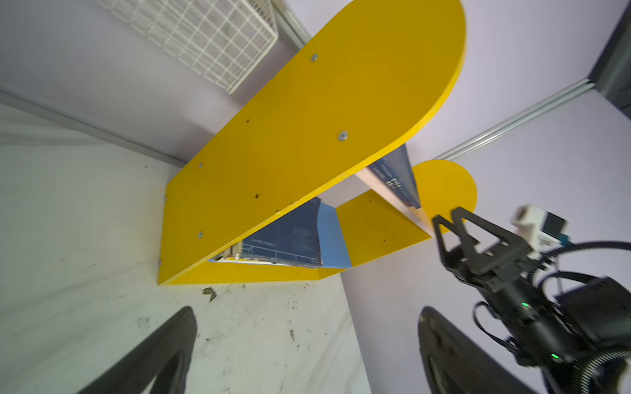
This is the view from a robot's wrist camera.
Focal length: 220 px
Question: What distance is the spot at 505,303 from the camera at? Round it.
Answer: 29 cm.

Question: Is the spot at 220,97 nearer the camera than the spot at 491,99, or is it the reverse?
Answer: The spot at 220,97.

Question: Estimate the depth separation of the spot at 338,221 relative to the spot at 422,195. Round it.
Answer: 14 cm.

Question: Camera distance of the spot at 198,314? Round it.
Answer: 43 cm.

